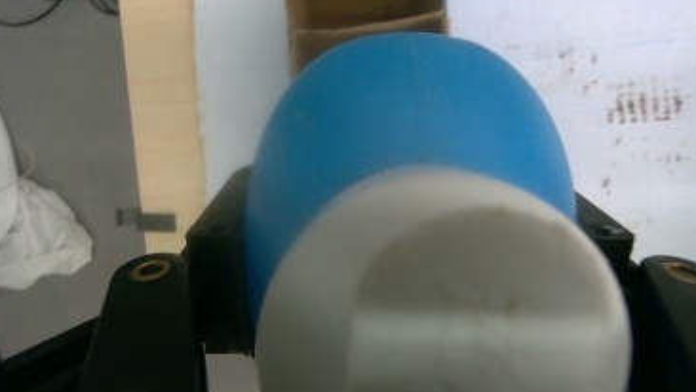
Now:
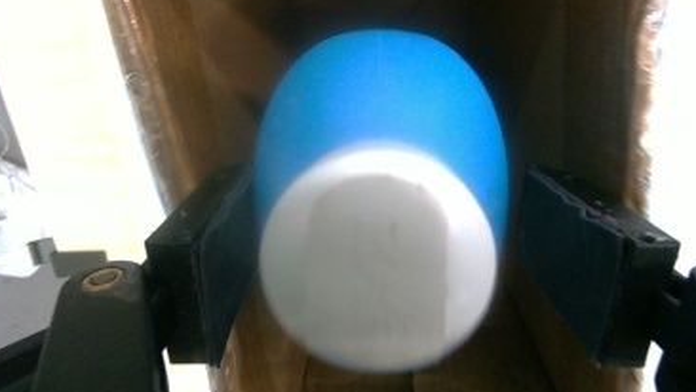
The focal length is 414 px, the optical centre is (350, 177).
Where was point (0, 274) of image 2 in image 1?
out of view
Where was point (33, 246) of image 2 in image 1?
[117, 213]
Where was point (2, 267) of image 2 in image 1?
[3, 278]
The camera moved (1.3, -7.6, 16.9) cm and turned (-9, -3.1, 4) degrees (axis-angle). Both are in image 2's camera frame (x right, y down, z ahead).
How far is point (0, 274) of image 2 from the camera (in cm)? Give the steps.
Same point in image 1: out of view, so can't triangulate
Estimated depth ≈ 112.1 cm
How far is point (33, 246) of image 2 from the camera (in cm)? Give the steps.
Same point in image 1: (117, 213)
Lens distortion: small
With the camera's turn undone = (117, 213) rotated by (9, 3.1, -4) degrees = (147, 163)
Shift in x = 147 - 33 = 114 px
Pixels from centre = 147 - 350 = -203 px
Depth = (focal length * move right - pixels from centre * move ahead) / shift = (414 * 1.3 - (-203) * 16.9) / 114 = (538.2 - (-3430.7)) / 114 = 3968.9 / 114 = 34.8 cm
